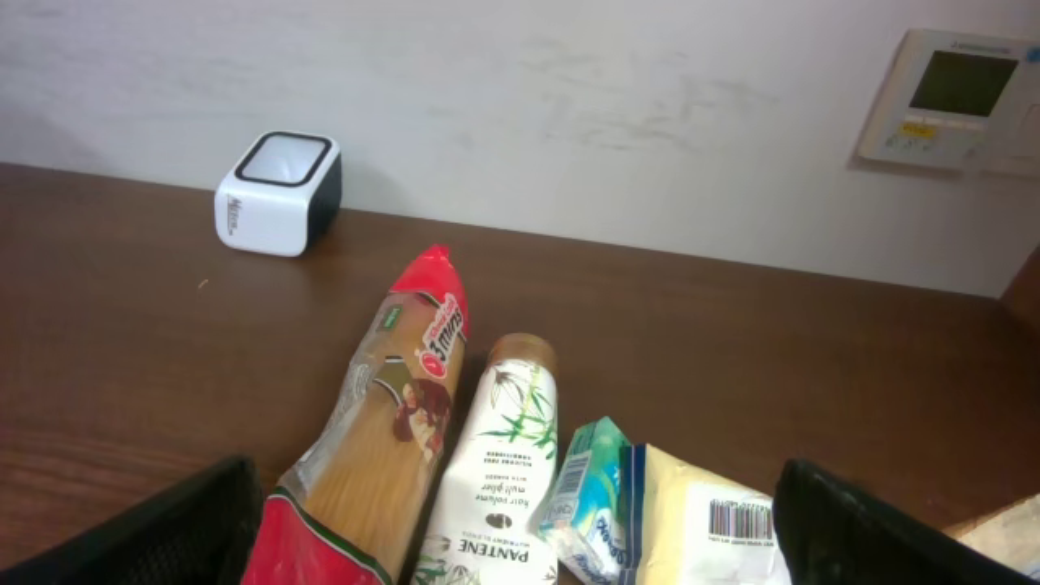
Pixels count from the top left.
pos of the bottle relative to cam, x right, y down, z forward, in centimeters
=> (-1.4, 11.9, 24.1)
What is the position of the small display in centimeters, measured from the camera along the axes x right, y down, z forward?
=> (44.3, -20.8, 51.4)
